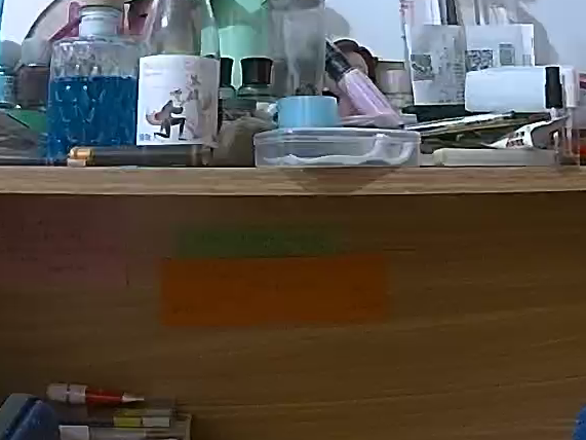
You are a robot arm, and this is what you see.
**Question:** Width across the orange sticky note, please. (in cm) Roughly is fine.
**Answer:** Maybe 6 cm.

**Question:** Along whichever side is longest, how long is the orange sticky note, in cm? Roughly is fine.
**Answer:** That's around 20 cm.

